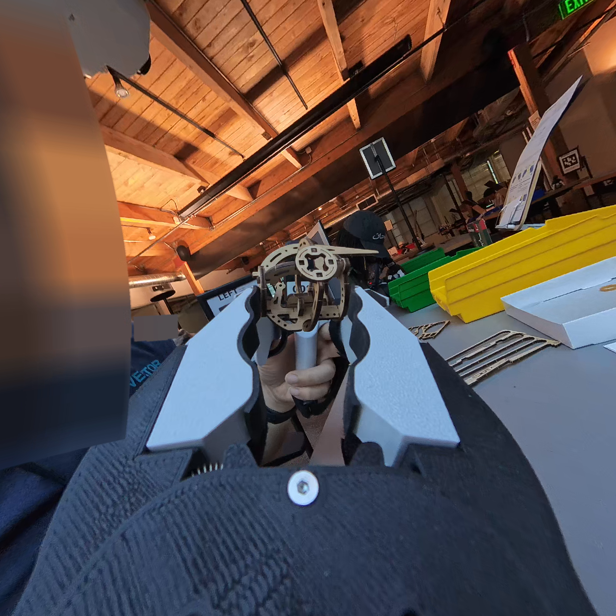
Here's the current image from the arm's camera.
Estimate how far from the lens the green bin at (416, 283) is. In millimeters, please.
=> 809 millimeters
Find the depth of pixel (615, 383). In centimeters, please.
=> 23.5 centimeters
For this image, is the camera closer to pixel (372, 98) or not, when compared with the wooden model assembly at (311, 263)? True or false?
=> False
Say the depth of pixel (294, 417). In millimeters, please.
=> 526 millimeters
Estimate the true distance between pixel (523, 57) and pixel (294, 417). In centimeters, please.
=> 609.4 centimeters
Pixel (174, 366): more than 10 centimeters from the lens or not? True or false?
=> False
